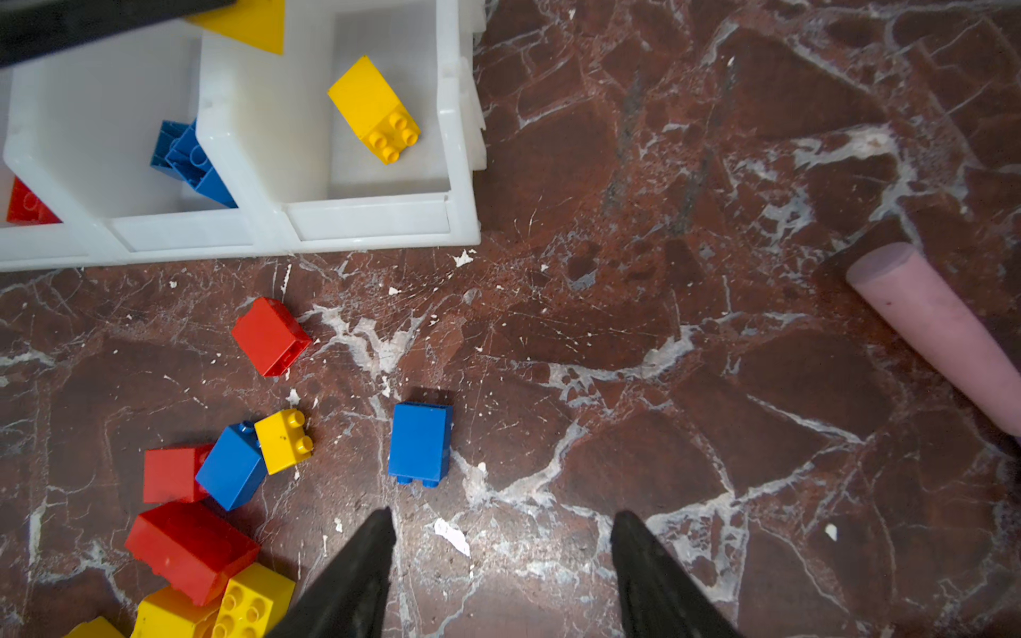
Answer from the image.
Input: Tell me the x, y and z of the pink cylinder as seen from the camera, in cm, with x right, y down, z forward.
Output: (17.9, -1.9, 16.3)
